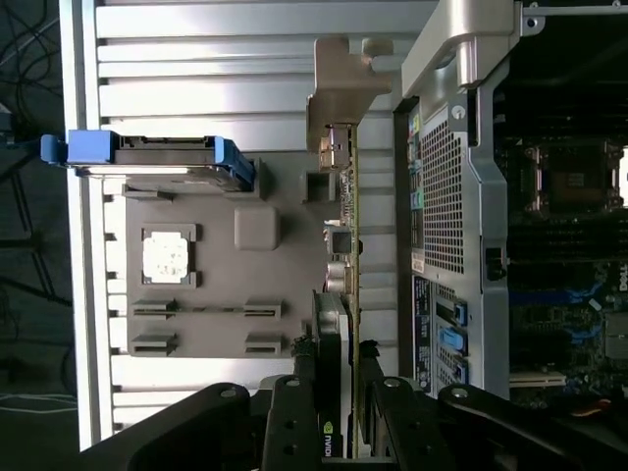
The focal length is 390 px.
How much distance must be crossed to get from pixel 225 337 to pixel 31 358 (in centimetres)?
120.8

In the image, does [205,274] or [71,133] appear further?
[205,274]

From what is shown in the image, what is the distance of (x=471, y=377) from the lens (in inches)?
9.84

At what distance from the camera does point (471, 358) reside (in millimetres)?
249

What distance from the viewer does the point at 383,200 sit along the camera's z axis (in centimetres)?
39.7

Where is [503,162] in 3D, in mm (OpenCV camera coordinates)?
(187, -77, 377)

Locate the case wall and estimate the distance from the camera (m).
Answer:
(446, 197), 0.286 m

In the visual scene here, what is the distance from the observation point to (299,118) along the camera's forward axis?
15.55 inches

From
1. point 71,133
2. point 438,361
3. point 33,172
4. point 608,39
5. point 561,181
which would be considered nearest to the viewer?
point 71,133

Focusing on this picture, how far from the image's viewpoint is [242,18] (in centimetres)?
39.2

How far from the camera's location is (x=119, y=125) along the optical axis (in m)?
0.397

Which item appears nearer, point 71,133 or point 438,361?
point 71,133

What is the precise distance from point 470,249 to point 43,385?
146.6 centimetres

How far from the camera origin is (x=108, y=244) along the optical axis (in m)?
0.398

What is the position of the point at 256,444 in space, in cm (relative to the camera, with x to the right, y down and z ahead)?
(-1.4, 5.2, 9.8)

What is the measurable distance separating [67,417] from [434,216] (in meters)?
1.421

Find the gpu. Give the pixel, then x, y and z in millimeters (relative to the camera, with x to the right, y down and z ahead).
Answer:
[339, 294], at (11, 22, 157)

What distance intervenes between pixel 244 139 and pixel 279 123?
39 mm

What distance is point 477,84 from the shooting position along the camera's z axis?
0.241 meters
